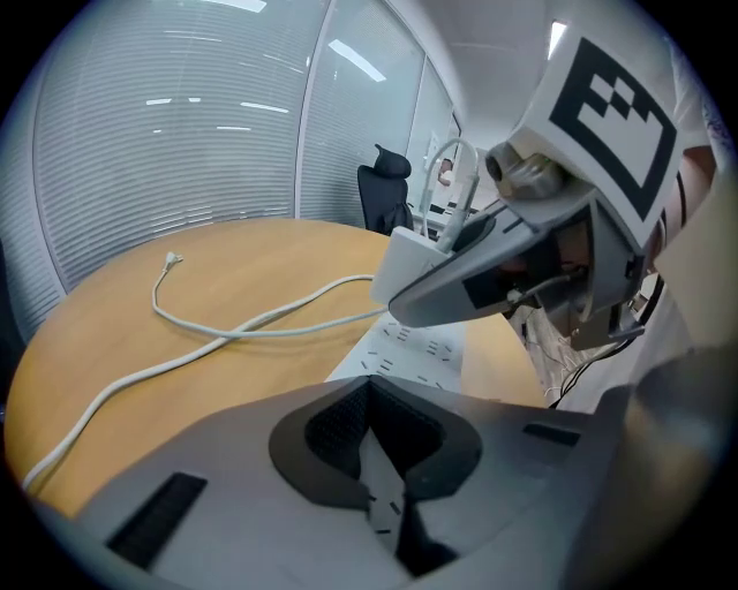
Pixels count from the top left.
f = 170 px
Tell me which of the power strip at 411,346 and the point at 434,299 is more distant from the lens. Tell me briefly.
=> I think the power strip at 411,346.
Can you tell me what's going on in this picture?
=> In an office, a gripper with a black-and-white square marker on it holds a white charger-like block near a white power strip on a round wooden table, with another gripper's jaws in the foreground.
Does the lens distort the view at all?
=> Yes, it is a wide fisheye view with curved lines and dark corners.
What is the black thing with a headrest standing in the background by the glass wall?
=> It is an office chair.
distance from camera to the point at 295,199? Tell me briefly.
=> It's roughly 0.762m from the lens.
